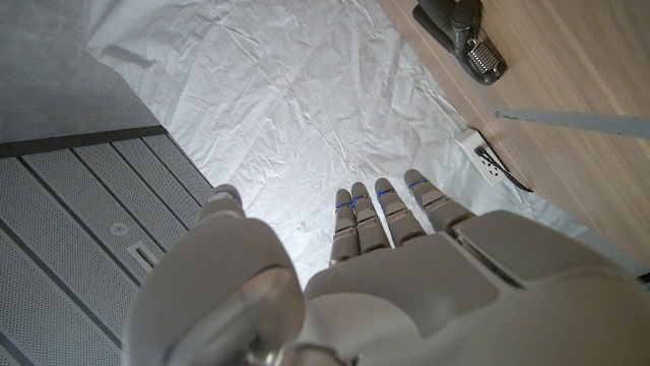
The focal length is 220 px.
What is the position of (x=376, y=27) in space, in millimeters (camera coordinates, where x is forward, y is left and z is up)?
(615, -137, 417)

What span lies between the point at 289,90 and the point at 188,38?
1.346 ft

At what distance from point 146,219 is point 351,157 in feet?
4.497

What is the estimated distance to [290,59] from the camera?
700 mm

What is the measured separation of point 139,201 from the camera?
1402 millimetres

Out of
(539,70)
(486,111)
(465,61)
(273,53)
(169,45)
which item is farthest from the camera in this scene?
(169,45)

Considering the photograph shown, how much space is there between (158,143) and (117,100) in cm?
39.4

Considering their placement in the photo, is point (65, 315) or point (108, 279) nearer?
point (65, 315)

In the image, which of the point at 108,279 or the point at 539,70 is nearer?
the point at 539,70

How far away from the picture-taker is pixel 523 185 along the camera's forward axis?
533 millimetres

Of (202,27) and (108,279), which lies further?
(108,279)

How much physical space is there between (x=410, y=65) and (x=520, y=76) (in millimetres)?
439

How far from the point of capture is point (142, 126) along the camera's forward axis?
67.48 inches

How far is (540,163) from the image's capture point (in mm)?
347

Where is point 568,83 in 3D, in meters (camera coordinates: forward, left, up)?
(0.182, -0.196, 0.082)

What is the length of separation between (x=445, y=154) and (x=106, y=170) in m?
1.813

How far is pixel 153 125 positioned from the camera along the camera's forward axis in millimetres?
1799

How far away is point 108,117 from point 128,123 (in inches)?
6.55

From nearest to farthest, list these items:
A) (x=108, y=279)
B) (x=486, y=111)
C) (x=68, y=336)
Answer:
(x=486, y=111) → (x=68, y=336) → (x=108, y=279)

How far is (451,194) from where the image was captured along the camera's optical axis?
0.686 meters

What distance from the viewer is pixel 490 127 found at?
45.9 cm

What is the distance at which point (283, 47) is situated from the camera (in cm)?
69.6

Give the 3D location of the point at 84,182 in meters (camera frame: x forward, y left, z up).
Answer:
(1.244, 1.334, 0.060)
